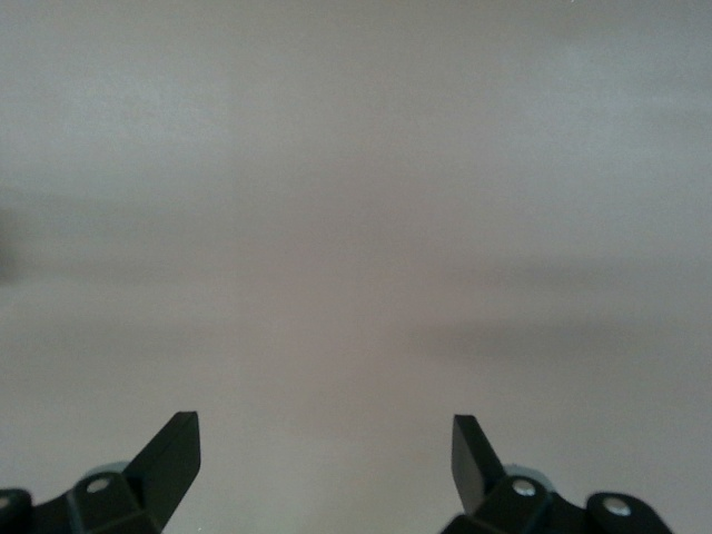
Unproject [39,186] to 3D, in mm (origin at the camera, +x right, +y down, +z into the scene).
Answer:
(-359, -93, 480)

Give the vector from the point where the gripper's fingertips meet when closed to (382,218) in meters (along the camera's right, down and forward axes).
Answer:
(0.037, -0.116, 0.320)

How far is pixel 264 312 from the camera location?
1.665ft

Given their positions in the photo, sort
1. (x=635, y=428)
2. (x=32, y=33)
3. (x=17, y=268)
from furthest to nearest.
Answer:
(x=635, y=428), (x=17, y=268), (x=32, y=33)

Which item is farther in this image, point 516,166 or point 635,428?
point 635,428

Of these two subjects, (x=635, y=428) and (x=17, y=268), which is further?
(x=635, y=428)

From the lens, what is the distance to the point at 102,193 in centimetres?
48.0

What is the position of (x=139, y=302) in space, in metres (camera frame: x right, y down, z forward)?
(-0.259, 0.039, 0.507)

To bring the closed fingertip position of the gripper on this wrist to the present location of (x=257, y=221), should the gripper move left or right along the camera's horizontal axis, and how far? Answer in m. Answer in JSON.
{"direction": "left", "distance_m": 0.103}

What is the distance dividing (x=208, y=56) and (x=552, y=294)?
1.516ft

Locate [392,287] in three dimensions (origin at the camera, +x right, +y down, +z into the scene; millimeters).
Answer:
(39, 22, 500)

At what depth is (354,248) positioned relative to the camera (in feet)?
1.610

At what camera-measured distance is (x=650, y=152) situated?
0.466 metres

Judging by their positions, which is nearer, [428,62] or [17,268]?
[428,62]

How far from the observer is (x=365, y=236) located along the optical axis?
19.20 inches

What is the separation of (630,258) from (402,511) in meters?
0.424

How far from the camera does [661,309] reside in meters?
0.502

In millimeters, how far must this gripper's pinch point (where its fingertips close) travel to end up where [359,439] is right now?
409

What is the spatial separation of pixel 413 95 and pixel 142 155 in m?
0.302

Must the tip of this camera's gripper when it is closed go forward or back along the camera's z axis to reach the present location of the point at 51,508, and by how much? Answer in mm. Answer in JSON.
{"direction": "back", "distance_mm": 59}

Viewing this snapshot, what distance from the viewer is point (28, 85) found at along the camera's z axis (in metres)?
0.457

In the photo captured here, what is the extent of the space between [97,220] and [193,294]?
13.5 centimetres

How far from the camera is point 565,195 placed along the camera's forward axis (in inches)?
18.74

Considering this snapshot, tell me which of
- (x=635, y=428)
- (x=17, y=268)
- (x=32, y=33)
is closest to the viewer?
(x=32, y=33)

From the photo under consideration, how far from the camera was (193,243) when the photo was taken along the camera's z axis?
0.491m

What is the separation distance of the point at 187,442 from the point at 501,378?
17.78 inches

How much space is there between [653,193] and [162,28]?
0.558 m
